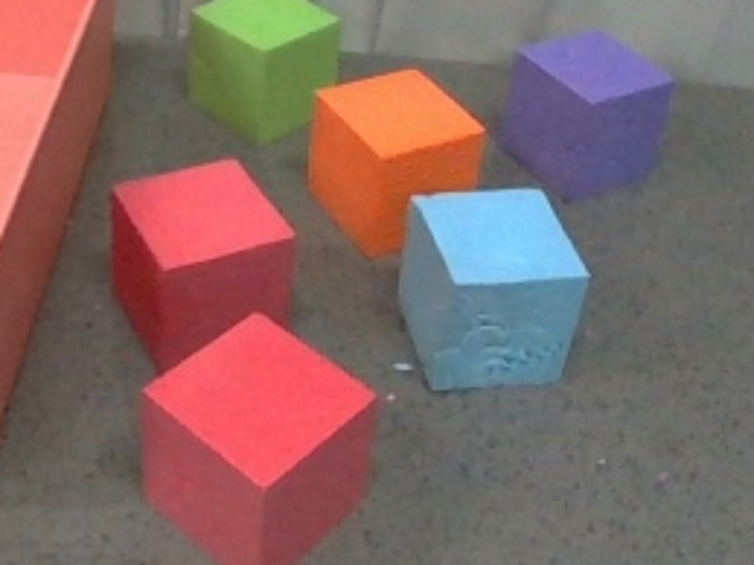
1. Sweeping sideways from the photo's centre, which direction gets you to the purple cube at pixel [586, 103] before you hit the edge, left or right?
Right
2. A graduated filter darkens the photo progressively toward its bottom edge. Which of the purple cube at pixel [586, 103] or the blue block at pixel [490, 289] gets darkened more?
The blue block
